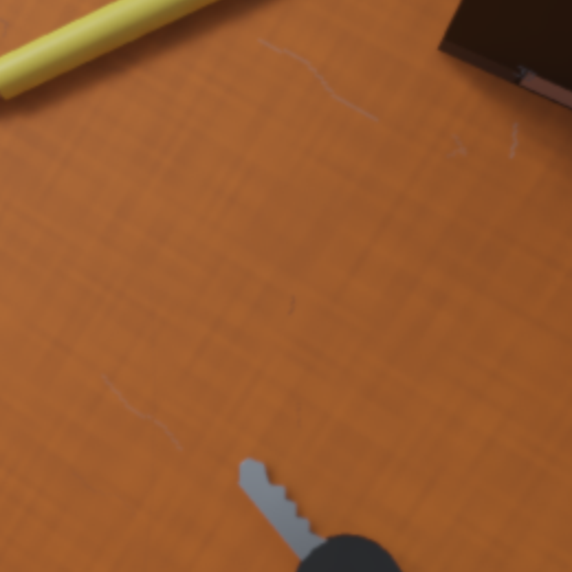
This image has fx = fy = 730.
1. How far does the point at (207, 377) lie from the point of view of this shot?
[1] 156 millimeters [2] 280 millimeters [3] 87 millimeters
[1] 156 millimeters
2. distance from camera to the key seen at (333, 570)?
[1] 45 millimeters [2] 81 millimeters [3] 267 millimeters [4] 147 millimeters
[4] 147 millimeters
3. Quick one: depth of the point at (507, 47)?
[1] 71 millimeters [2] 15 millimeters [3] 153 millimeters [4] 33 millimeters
[3] 153 millimeters
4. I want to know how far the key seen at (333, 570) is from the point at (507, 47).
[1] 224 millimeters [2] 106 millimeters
[2] 106 millimeters
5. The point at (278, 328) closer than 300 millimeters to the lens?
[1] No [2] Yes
[2] Yes
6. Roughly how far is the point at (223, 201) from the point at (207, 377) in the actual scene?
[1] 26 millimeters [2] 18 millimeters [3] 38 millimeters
[3] 38 millimeters
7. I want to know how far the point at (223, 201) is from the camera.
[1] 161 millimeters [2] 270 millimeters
[1] 161 millimeters
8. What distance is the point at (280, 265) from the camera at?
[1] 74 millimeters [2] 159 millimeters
[2] 159 millimeters
